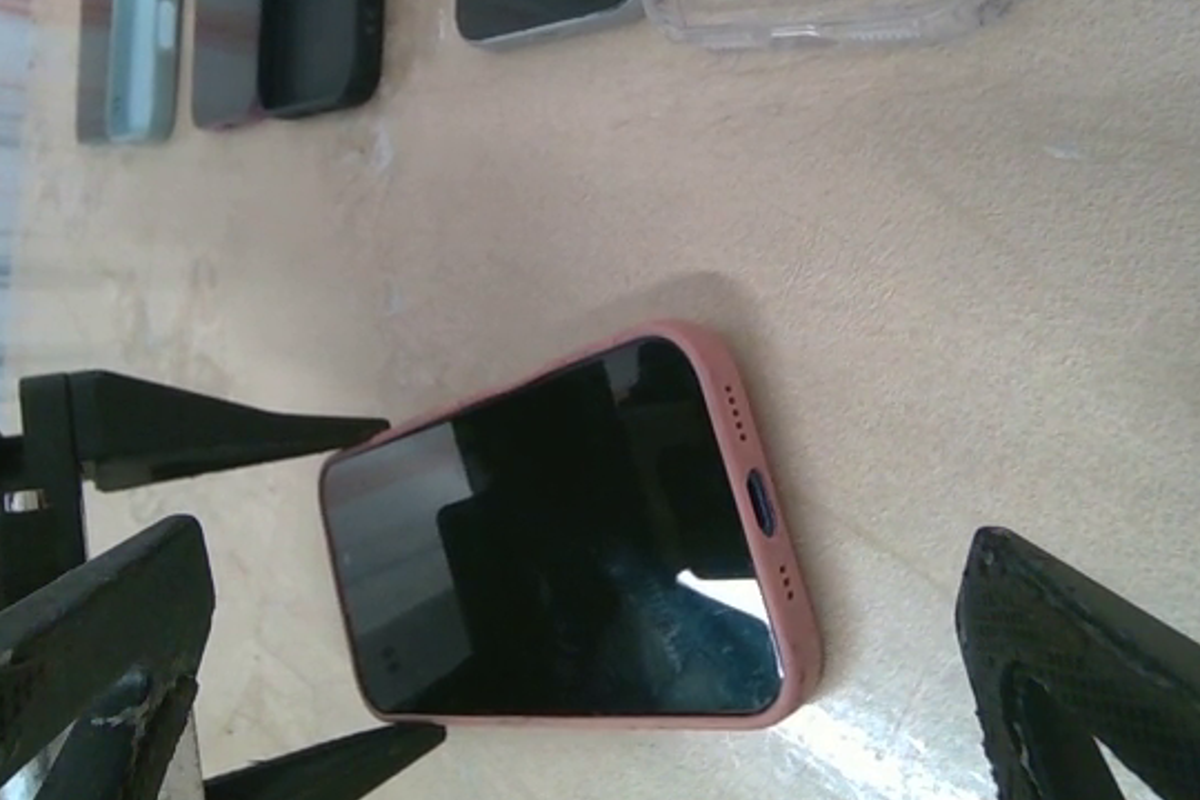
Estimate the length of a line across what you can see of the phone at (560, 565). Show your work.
Actual size: about 7.2 cm
Opposite edges: (506, 392), (610, 723)
Size in the image = sqrt((610 - 506)^2 + (723 - 392)^2) = 347 px
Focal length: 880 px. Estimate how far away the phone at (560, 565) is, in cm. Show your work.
Depth = focal length * actual size / size in the image = 880 * 7.2 / 347 = 18.3 cm
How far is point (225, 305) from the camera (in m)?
0.352
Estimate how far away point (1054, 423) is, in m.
0.127
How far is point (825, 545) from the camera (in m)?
0.153
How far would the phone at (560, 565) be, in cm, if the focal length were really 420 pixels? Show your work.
Depth = focal length * actual size / size in the image = 420 * 7.2 / 347 = 8.7 cm
